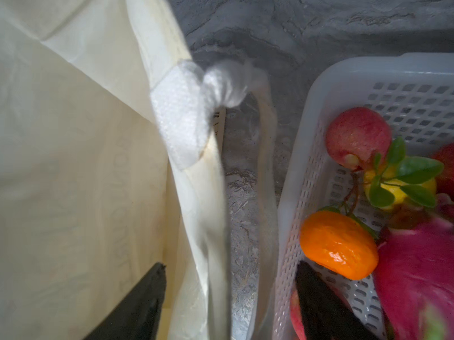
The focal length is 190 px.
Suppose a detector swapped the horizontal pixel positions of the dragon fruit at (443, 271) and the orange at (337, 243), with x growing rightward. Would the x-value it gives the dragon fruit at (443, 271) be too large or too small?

too small

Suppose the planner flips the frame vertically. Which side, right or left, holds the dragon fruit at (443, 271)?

right

